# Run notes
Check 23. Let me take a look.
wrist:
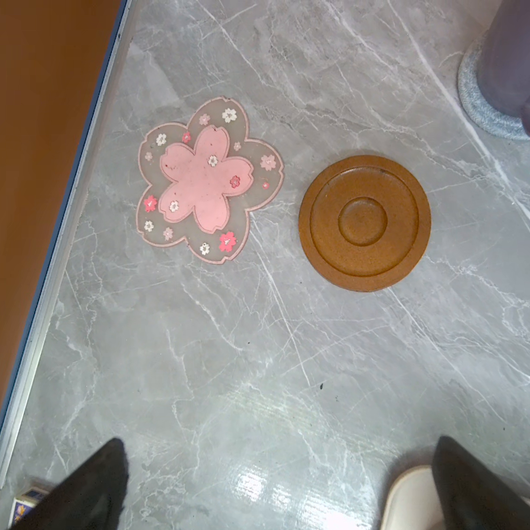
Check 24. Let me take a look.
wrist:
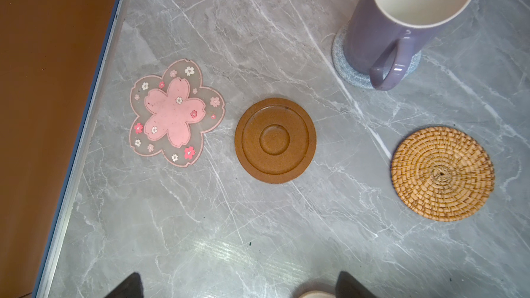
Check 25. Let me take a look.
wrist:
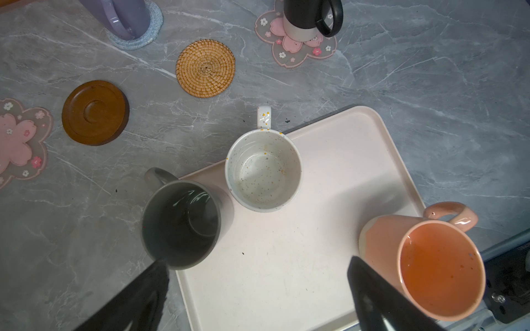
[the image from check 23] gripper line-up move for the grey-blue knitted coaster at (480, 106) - 17.1 centimeters right, 8.8 centimeters up.
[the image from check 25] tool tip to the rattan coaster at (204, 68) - 33.2 centimeters.
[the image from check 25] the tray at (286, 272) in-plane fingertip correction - 4.5 centimeters right, 17.6 centimeters down.
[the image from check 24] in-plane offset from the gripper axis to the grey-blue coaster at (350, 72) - 15.4 centimeters right, 7.7 centimeters up.
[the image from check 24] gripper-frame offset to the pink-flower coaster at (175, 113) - 9.2 centimeters left, 2.4 centimeters up, 24.5 centimeters forward.
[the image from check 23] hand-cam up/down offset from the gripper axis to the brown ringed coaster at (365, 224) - 0.4 centimeters up.
